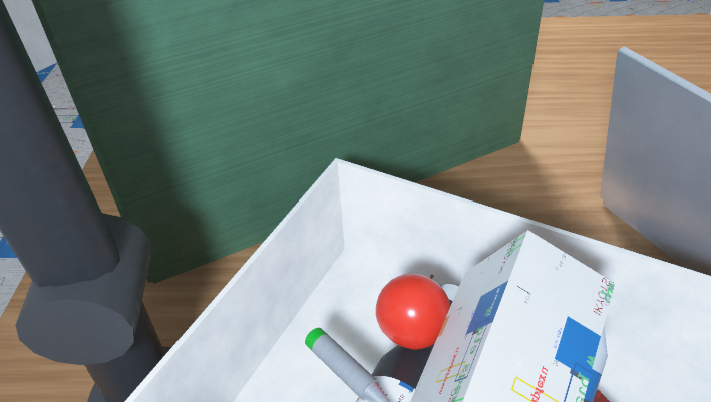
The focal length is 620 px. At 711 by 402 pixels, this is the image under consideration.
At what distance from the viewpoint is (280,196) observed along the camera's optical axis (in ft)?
2.120

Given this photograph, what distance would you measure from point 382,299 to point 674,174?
29.7cm

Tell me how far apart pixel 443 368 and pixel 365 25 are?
1.055 feet

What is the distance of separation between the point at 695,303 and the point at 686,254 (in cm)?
14.2

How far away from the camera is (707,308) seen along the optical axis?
1.561ft

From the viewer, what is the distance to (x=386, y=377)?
0.480 m

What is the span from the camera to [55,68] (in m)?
2.448

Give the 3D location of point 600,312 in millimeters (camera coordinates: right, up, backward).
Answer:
(148, -67, -376)

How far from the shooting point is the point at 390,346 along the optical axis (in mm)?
567

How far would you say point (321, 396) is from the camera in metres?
0.535

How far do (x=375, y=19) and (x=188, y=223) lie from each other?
10.38 inches

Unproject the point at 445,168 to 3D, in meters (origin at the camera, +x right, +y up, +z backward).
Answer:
(0.108, 0.038, -0.743)

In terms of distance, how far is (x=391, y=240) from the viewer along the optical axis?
2.004ft

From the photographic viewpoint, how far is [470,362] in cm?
35.0

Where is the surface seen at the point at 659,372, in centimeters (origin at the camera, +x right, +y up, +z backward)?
(26.1, -14.8, -53.5)

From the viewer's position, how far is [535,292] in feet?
1.209

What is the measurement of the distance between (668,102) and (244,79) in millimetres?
363
